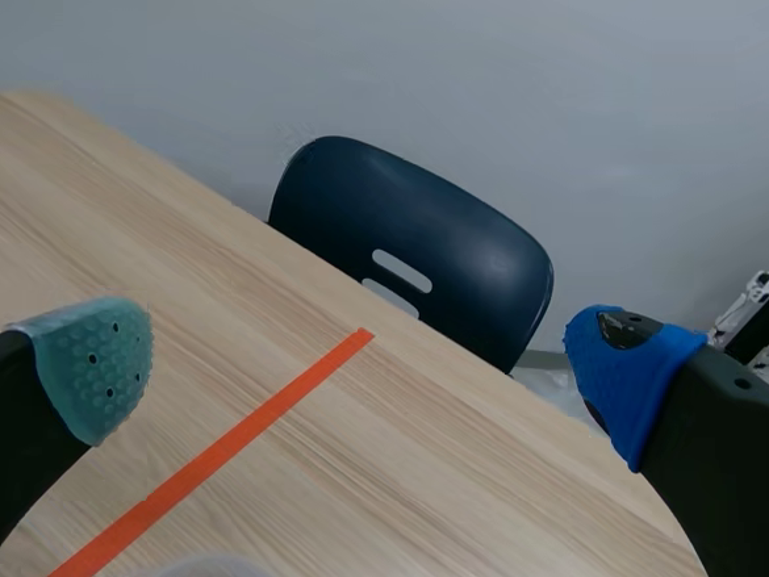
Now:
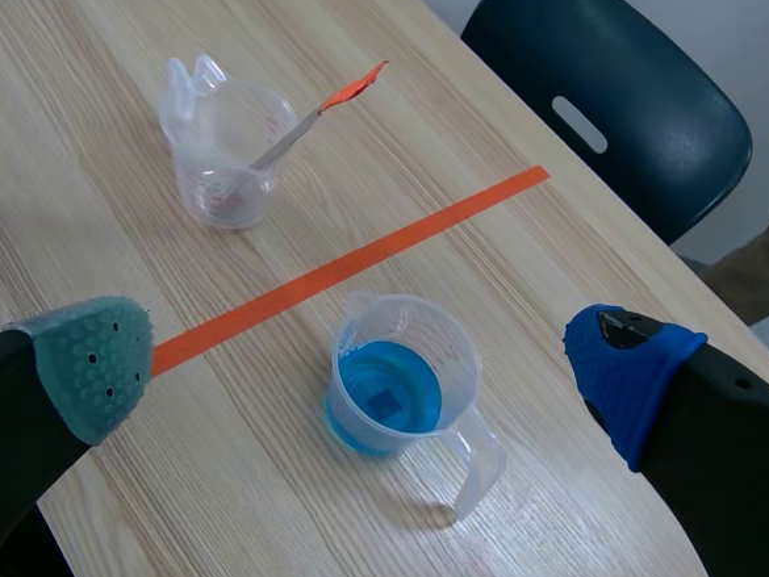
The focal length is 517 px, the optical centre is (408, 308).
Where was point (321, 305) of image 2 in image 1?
[119, 574]
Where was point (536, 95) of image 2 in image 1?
[354, 254]
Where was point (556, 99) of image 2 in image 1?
[375, 252]
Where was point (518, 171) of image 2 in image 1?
[341, 339]
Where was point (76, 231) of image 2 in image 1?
out of view
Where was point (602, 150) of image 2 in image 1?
[429, 290]
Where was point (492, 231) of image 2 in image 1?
[322, 416]
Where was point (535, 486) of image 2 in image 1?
out of view
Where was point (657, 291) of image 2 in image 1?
[509, 424]
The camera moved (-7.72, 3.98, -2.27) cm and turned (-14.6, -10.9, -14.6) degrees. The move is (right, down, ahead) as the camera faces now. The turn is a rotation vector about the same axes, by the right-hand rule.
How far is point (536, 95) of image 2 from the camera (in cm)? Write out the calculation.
Same point in image 1: (354, 254)
Lens distortion: small
With the camera's turn undone = (354, 254) rotated by (14.6, 10.9, 14.6) degrees = (486, 115)
Disparity in x = 486 - 536 = -50 px
Pixels from centre = 486 - 408 = 78 px
Depth = (focal length · move right - pixels from centre · move ahead) / disparity = (517 · (-7.72) - 78 · (-2.27)) / (-50) = (-3991.24 - (-177.06)) / (-50) = -3814.18 / (-50) = 76.3 cm
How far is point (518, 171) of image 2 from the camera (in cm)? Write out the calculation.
Same point in image 1: (341, 339)
Lens distortion: small
With the camera's turn undone = (341, 339) rotated by (14.6, 10.9, 14.6) degrees = (450, 202)
Disparity in x = 450 - 518 = -68 px
Pixels from centre = 450 - 408 = 42 px
Depth = (focal length · move right - pixels from centre · move ahead) / disparity = (517 · (-7.72) - 42 · (-2.27)) / (-68) = (-3991.24 - (-95.34)) / (-68) = -3895.9 / (-68) = 57.3 cm
